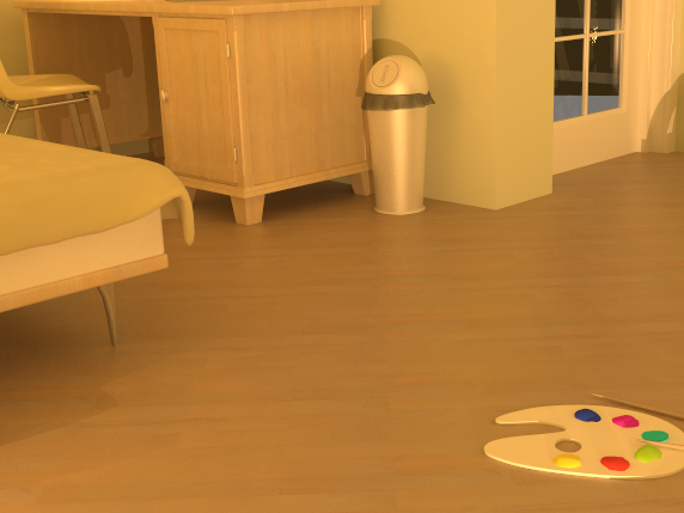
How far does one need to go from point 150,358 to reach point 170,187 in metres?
0.39

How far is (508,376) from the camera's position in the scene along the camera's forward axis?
223 cm

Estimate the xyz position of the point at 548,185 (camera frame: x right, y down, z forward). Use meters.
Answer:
(0.76, -0.26, 3.88)

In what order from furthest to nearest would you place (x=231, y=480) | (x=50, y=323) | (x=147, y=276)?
(x=147, y=276), (x=50, y=323), (x=231, y=480)

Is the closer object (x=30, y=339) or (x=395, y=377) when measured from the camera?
(x=395, y=377)

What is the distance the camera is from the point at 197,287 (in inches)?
115

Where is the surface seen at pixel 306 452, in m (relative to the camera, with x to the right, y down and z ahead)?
(-0.06, 0.36, 1.93)

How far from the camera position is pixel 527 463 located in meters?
1.83

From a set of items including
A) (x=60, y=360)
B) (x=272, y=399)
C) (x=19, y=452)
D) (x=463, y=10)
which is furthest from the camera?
(x=463, y=10)

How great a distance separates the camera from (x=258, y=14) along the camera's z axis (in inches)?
138

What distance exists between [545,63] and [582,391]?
1.89 metres

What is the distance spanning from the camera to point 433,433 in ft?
6.49

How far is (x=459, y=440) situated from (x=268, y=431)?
1.20 feet

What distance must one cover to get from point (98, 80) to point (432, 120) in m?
1.60

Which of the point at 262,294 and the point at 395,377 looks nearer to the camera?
the point at 395,377

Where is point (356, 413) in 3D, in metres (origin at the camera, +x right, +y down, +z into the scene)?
(0.03, 0.31, 2.08)

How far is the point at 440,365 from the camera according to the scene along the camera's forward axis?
2.31 m

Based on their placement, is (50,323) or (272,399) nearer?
(272,399)

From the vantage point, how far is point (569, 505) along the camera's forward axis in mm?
1698

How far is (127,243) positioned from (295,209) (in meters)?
1.41

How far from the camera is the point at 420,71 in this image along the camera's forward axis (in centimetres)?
357

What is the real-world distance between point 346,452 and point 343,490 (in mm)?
143

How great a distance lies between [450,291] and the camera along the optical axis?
2810 mm
